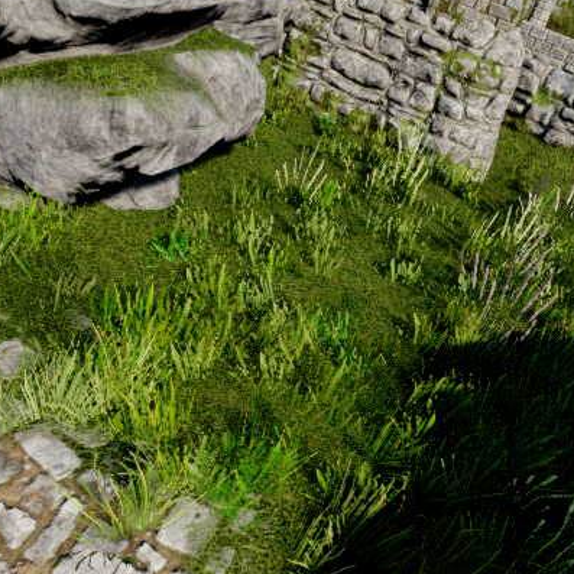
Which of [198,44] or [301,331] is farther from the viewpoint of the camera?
[198,44]

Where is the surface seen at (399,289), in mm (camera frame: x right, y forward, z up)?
(1484, 5889, -60)

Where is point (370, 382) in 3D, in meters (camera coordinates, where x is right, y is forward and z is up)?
(0.81, 4.25, -0.92)

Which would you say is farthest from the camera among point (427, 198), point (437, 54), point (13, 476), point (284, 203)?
point (437, 54)

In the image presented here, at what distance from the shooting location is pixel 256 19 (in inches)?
317

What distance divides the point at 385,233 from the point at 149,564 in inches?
211

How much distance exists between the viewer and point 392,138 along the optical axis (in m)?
9.59

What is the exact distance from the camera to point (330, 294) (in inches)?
215

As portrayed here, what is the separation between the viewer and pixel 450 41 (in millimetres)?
8614

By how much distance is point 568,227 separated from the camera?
8.39 meters

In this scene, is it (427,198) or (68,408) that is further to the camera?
(427,198)

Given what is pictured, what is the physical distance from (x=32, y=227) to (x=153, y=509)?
3377 mm

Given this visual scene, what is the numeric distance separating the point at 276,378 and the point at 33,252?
2820 mm

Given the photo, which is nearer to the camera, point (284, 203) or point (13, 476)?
point (13, 476)

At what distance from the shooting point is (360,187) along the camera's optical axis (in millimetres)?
7930

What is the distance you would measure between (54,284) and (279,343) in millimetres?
2061

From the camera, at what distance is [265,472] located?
329cm

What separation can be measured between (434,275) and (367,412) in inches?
105

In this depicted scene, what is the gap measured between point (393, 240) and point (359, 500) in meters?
4.43

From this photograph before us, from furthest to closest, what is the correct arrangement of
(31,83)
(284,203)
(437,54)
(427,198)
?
(437,54) > (427,198) > (284,203) > (31,83)

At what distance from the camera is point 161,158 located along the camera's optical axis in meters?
5.02

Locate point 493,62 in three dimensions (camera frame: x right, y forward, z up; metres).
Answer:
(3.76, 8.41, 3.98)

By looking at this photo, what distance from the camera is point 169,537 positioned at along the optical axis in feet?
9.59
